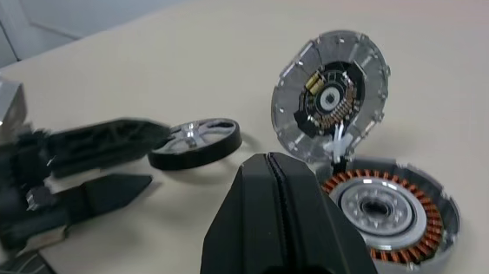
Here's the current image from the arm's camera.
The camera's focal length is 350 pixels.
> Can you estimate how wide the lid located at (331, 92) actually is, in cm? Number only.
8.8
